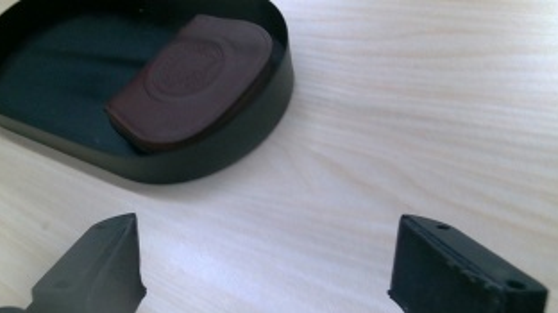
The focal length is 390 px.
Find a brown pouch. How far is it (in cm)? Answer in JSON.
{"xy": [194, 84], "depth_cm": 23.6}
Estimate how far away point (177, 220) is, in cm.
22.6
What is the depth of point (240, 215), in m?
0.217
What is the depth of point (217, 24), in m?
0.260
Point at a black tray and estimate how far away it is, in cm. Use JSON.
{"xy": [63, 50], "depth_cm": 34.9}
